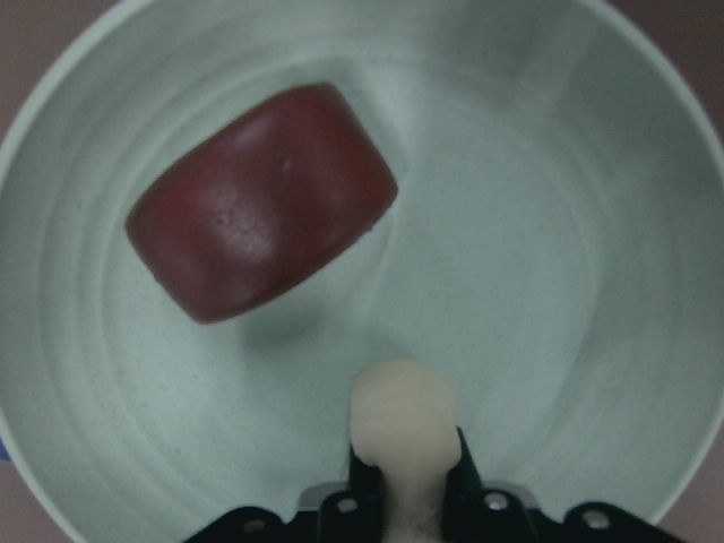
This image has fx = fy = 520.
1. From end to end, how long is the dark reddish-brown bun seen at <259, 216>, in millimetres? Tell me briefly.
Around 58 mm, longest side.
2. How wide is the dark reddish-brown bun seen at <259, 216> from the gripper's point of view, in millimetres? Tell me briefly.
Somewhere near 36 mm.
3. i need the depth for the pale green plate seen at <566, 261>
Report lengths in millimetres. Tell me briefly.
153 mm, roughly.
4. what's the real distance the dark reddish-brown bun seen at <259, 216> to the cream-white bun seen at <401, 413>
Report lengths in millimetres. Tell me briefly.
Straight line: 67 mm.
